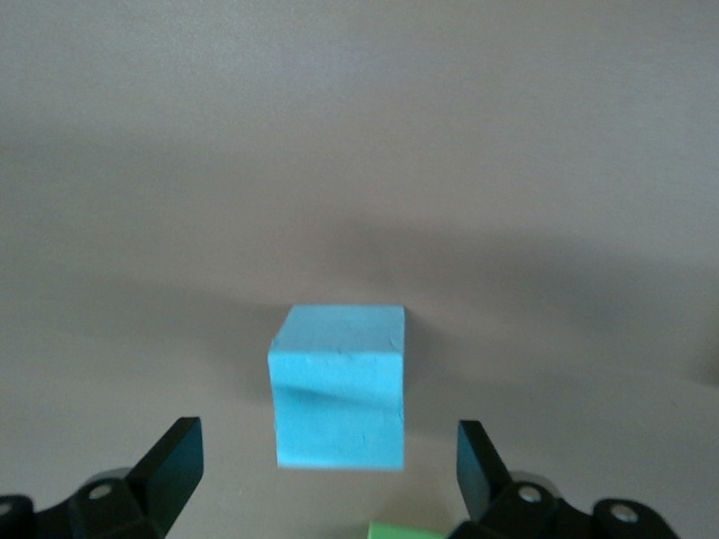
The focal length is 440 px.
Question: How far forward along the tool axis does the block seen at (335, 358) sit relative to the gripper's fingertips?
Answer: 1.9 cm

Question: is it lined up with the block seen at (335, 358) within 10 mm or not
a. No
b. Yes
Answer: a

